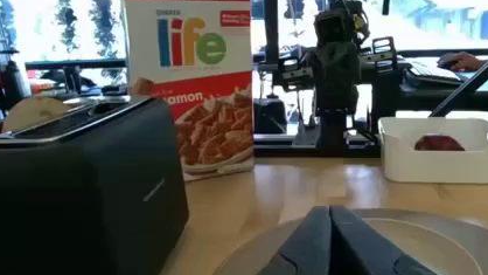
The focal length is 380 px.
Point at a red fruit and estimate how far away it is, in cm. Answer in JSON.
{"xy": [433, 143], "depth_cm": 64.5}
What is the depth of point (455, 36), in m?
3.240
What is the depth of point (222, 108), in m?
0.647
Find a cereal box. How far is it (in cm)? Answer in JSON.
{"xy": [187, 20], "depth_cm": 57.2}
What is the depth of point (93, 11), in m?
3.384
